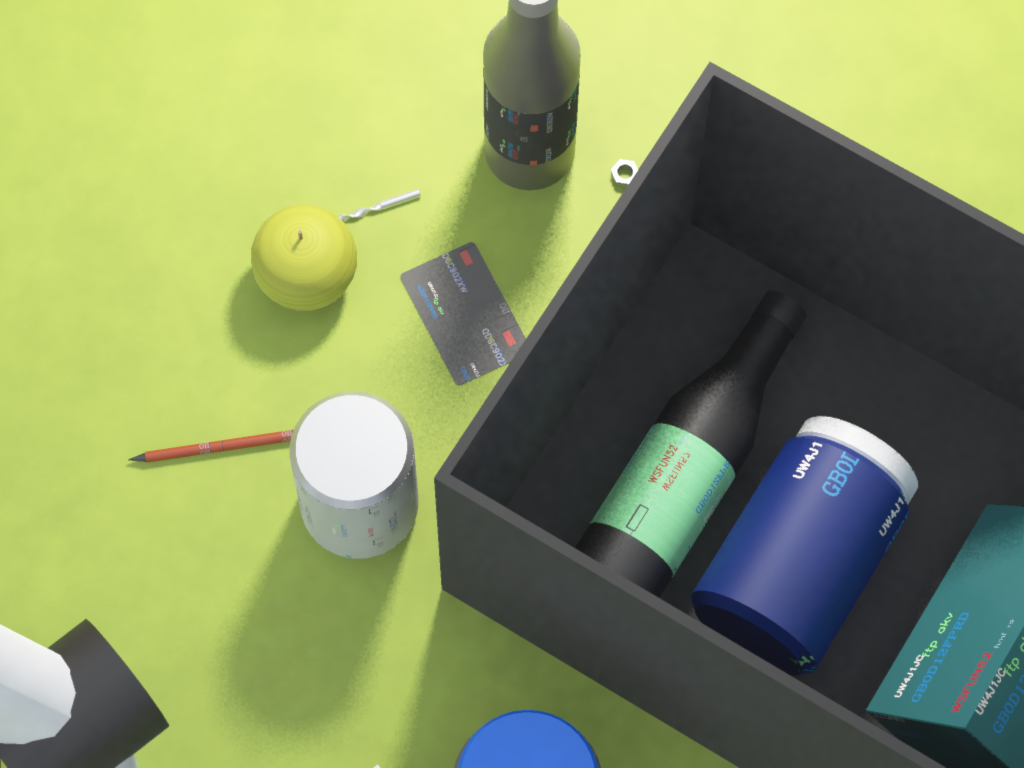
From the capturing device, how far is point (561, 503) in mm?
1811

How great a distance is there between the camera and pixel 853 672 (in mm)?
1774

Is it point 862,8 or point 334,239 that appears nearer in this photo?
point 334,239

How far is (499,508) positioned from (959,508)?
36.8cm

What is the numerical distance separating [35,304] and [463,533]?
37.3 centimetres

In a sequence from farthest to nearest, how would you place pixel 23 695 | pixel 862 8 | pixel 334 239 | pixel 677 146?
pixel 862 8
pixel 334 239
pixel 677 146
pixel 23 695

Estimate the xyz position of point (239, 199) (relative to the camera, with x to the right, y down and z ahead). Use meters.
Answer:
(-0.178, -0.121, 1.885)

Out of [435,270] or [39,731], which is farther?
[435,270]

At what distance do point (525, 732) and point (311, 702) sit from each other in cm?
17.8

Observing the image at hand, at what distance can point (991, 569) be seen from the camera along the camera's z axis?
1.730m

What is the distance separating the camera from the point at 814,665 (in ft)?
5.653

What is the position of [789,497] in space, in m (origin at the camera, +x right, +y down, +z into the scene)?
(0.166, 0.068, 1.727)

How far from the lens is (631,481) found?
176.1 cm

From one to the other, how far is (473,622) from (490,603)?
0.119ft

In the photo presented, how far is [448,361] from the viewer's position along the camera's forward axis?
6.056 feet

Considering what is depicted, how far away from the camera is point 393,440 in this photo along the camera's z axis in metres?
1.712

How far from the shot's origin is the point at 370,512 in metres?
1.713

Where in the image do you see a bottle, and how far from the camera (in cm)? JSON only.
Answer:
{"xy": [531, 95], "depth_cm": 175.7}
